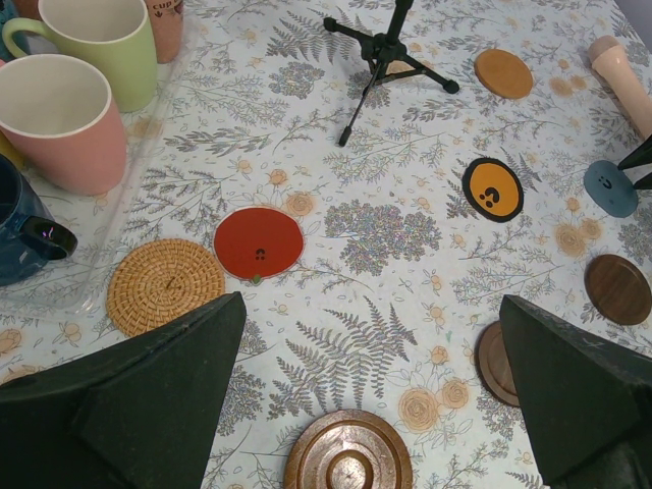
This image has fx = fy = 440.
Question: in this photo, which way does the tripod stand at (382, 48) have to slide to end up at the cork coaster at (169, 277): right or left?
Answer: left

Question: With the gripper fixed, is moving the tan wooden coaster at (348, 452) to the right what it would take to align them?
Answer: yes

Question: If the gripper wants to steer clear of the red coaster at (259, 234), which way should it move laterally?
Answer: right

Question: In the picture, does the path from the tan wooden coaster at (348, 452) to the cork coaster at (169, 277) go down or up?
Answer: up

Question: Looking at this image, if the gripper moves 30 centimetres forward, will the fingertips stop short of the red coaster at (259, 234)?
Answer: no

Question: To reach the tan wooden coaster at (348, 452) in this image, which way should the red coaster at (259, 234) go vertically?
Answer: down

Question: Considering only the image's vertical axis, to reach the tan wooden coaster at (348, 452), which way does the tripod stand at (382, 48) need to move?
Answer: down

